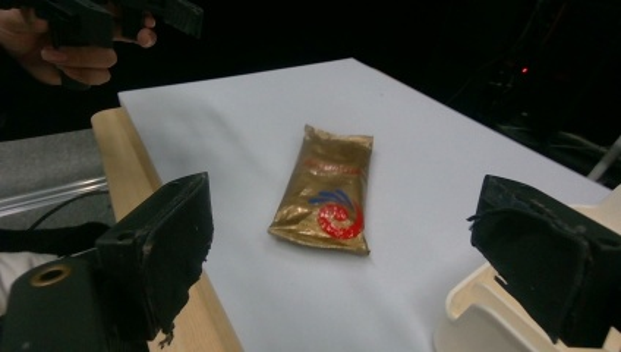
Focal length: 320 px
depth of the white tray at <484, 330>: 179 millimetres
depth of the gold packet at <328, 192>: 332 millimetres
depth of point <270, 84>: 598 millimetres
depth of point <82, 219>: 1118 millimetres
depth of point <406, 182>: 399 millimetres
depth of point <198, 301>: 267 millimetres
